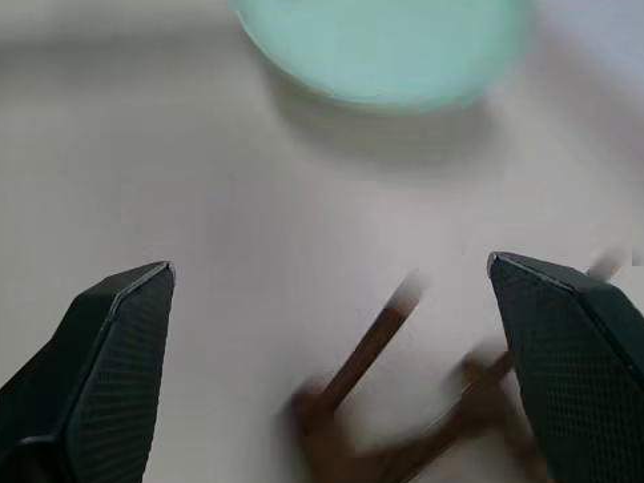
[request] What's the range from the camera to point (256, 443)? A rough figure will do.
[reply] 21 centimeters.
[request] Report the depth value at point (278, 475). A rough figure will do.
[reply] 20 centimeters.
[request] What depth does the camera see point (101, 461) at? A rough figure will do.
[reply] 6 centimeters.
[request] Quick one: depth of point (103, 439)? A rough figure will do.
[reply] 6 centimeters.
